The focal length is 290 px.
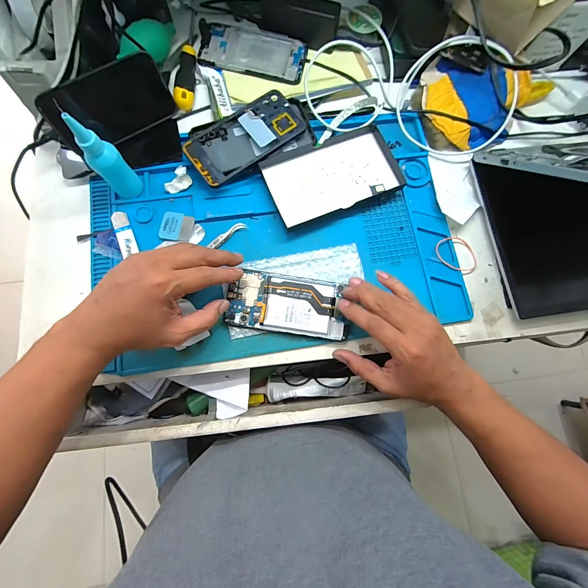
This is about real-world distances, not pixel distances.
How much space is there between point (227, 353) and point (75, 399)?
152mm

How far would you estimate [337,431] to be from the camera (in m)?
0.371

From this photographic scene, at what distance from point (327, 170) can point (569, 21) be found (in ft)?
1.361

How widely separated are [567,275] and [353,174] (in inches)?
25.68

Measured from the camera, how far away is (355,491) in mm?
267

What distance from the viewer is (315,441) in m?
0.337

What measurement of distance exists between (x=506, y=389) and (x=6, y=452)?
1.424 meters

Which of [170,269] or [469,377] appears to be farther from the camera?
[469,377]

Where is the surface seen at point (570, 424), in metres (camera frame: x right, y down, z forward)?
(1.004, 0.472, 1.040)

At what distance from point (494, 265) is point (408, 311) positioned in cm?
17.9

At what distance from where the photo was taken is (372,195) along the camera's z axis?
1.305 ft

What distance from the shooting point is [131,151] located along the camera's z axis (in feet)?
1.474

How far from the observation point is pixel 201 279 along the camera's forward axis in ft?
0.938

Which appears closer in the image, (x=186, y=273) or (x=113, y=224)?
(x=186, y=273)

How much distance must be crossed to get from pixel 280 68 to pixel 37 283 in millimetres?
448

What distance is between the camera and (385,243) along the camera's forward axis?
1.301ft

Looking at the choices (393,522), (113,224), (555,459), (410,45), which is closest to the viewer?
(393,522)

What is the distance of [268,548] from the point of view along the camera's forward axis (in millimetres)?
215

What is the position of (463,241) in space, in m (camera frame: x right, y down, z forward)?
(0.239, -0.073, 0.404)

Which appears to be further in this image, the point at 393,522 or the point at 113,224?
the point at 113,224

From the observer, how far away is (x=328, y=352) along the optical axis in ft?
1.189

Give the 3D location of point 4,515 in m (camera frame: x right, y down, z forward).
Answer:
(-0.258, 0.198, 0.256)

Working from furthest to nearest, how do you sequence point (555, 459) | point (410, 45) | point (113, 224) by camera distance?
point (410, 45), point (113, 224), point (555, 459)
